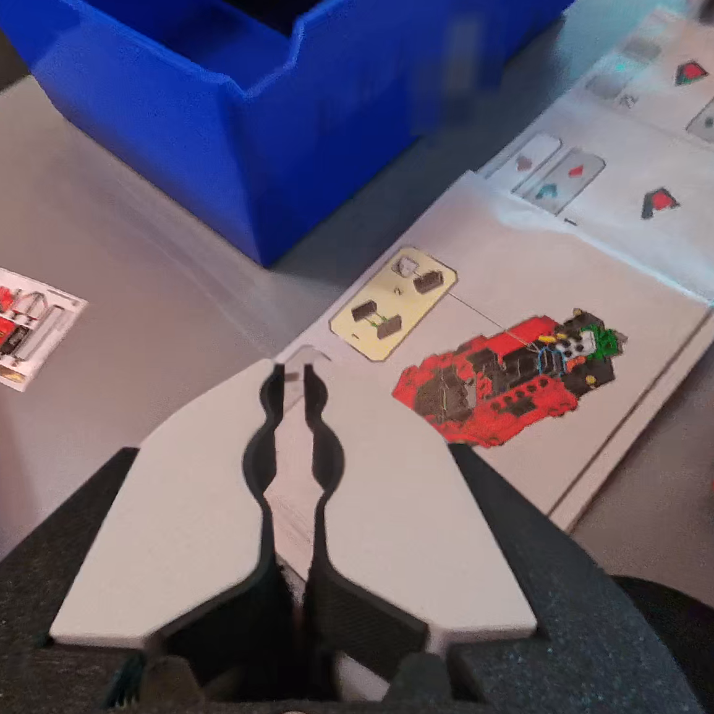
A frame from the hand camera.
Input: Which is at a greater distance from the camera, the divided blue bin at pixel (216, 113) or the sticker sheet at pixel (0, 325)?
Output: sticker sheet
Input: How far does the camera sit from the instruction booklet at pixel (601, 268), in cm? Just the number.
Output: 24.1
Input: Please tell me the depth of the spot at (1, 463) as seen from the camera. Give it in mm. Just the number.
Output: 189
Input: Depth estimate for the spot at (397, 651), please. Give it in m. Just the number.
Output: 0.065
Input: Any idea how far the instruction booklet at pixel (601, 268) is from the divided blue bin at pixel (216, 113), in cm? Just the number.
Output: 17.5
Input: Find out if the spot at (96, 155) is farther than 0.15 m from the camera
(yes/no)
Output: Yes.
